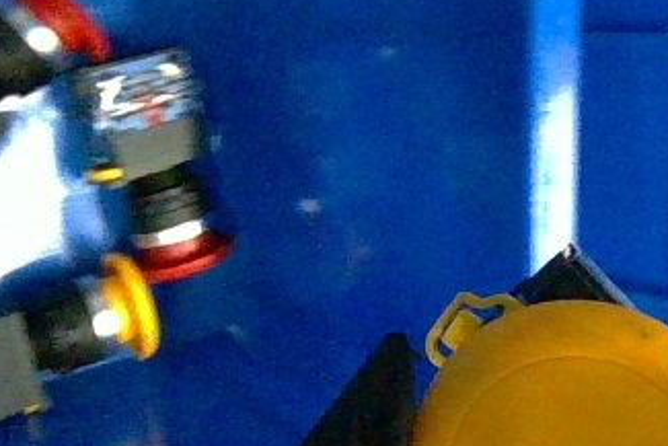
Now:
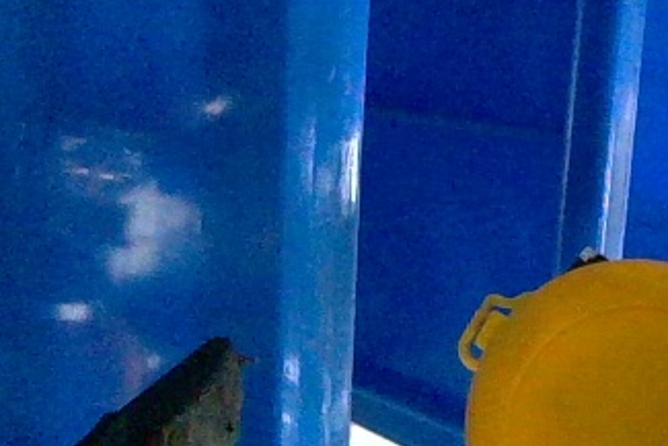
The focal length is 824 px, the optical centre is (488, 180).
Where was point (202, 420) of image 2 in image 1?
on the gripper
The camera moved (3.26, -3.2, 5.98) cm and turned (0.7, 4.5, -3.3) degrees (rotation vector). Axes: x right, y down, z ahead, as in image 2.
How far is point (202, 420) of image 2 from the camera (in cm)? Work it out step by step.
Same point in image 1: it moves with the camera, so can't triangulate
Depth ~ 8.6 cm
